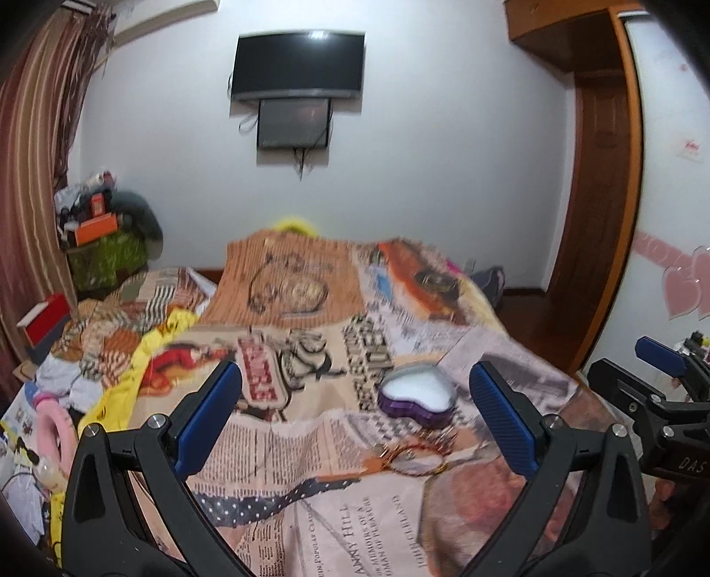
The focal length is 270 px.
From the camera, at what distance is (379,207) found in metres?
1.585

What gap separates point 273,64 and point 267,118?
0.338 m

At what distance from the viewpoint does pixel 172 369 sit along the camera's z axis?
0.338m

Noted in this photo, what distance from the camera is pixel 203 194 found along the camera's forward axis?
1386mm

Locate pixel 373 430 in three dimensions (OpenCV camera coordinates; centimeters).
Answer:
(2.1, 16.7, 28.5)

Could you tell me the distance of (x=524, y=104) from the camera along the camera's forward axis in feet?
4.396

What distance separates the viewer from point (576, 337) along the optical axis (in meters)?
1.508

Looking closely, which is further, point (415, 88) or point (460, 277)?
point (415, 88)

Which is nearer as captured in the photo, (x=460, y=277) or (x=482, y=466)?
(x=482, y=466)

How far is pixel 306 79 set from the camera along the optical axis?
3.745ft

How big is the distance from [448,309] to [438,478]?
0.609m

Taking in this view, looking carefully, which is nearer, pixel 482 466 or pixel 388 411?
pixel 482 466

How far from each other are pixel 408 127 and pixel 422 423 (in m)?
1.566

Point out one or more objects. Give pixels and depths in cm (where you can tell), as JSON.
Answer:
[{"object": "door", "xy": [594, 186]}, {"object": "television", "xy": [300, 65], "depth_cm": 109.5}, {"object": "purple heart-shaped tin", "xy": [417, 394], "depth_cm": 32.4}, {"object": "yellow cloth", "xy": [111, 390]}, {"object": "newspaper-print bedspread", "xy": [311, 466], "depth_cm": 22.9}, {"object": "cluttered stand", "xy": [107, 249]}]

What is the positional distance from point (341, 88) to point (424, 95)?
509 millimetres

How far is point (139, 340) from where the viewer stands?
618 millimetres

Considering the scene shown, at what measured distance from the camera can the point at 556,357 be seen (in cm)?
132.0

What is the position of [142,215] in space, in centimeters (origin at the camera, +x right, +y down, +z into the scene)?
(-126.0, -41.7, 121.2)
